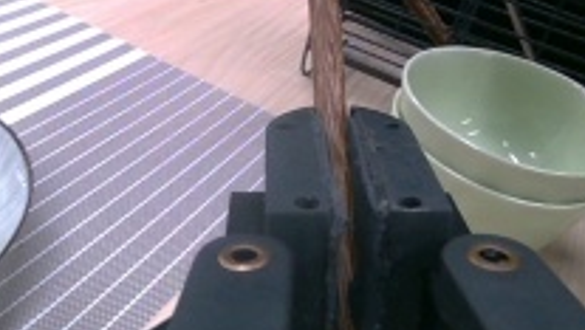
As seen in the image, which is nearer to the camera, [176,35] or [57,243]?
[57,243]

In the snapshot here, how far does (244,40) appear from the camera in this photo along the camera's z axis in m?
0.503

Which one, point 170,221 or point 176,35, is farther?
point 176,35

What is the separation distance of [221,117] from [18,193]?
0.525 feet

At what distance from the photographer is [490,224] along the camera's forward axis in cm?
31.0

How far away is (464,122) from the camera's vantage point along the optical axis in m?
0.380

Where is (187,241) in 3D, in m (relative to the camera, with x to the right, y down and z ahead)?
(-0.054, 0.039, 0.316)

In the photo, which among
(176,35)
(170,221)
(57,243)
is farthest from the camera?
(176,35)

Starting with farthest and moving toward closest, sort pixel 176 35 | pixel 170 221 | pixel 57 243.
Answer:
pixel 176 35 → pixel 170 221 → pixel 57 243

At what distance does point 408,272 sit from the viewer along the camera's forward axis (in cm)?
7.2

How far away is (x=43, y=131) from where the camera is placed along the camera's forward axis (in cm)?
35.8

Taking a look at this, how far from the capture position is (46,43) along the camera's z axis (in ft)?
1.425

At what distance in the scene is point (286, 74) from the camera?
0.472 m

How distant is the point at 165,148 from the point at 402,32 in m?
0.262

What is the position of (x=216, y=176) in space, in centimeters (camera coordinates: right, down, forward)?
(-4.5, 0.6, 36.0)

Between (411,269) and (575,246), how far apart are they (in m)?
0.351

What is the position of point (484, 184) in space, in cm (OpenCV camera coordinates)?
(9.1, 0.9, 29.7)

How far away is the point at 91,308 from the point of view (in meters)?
0.272

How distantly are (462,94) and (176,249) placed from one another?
195 mm

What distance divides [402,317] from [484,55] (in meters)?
0.330

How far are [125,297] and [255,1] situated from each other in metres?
0.362

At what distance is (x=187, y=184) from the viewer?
349mm

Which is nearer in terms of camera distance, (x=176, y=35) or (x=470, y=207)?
(x=470, y=207)
